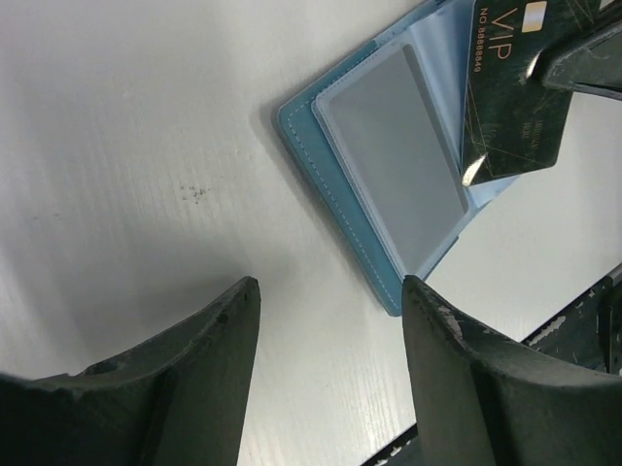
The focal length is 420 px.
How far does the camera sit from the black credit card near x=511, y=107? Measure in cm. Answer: 18.8 cm
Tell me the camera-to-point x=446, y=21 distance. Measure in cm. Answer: 17.4 cm
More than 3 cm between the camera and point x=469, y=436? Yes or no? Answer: Yes
